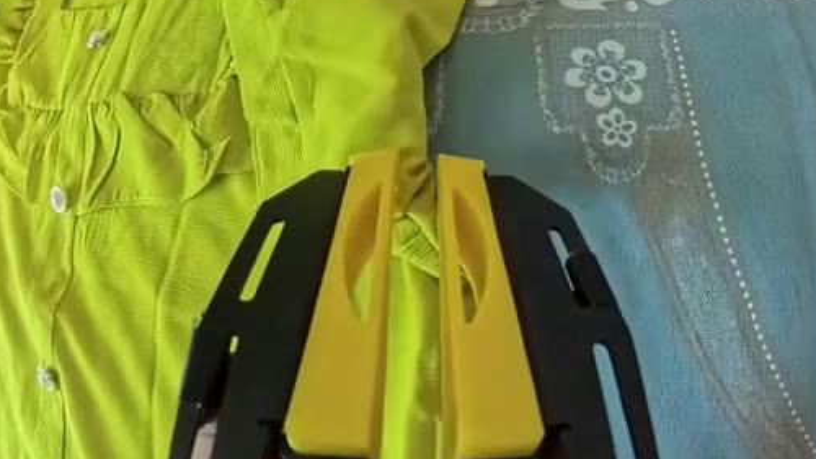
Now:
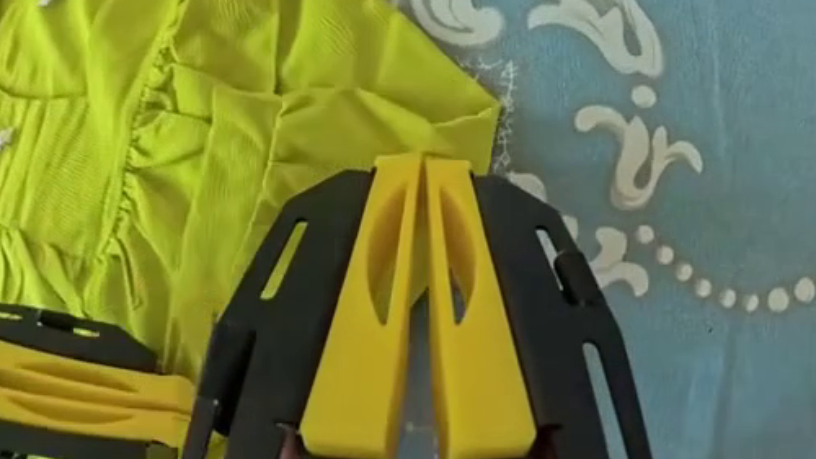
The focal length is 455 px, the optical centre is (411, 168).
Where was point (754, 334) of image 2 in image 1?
[809, 16]
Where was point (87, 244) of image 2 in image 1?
[200, 78]
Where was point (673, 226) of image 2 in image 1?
out of view
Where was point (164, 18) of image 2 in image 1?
out of view
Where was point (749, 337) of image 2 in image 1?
[806, 19]
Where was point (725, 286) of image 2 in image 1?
out of view
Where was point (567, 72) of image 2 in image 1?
out of view
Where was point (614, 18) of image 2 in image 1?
out of view
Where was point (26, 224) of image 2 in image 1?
[127, 88]
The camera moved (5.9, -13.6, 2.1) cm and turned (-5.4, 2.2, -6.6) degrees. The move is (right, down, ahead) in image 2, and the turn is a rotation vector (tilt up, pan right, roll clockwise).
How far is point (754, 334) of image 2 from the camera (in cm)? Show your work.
Match in image 1: (809, 16)
Lens distortion: too large to triangulate
Depth by eye ≈ 14.9 cm
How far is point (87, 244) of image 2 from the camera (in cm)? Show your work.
Match in image 1: (200, 78)
Lens distortion: too large to triangulate
Depth by eye ≈ 22.2 cm
